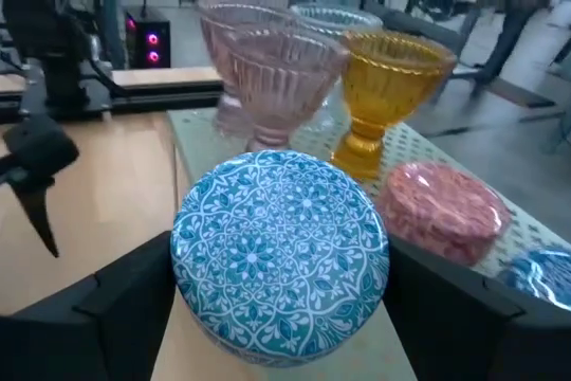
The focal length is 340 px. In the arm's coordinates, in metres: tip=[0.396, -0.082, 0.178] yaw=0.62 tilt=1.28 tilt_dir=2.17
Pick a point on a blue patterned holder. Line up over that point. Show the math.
Blue patterned holder: pixel (279, 249)
Where the gripper would land: (281, 247)
Error right in the image ~ -0.003 m
Error up in the image ~ -0.013 m
Image right, in the arm's axes = (cos(yaw), sin(yaw)) = (cos(0.62), sin(0.62)) = (0.814, 0.581)
Image up, in the arm's axes = (-sin(yaw), cos(yaw)) = (-0.581, 0.814)
Move = error right * image right + error up * image up = -0.003 * (0.814, 0.581) + (-0.013) * (-0.581, 0.814) = (0.005, -0.012) m
Target = tip + move = (0.396, -0.082) + (0.005, -0.012) = (0.401, -0.094) m
Distance to move = sqrt(0.005**2 + (-0.012)**2) = 0.013 m
Lined up before moving (within 0.02 m)? 0.013 < 0.02, so yes
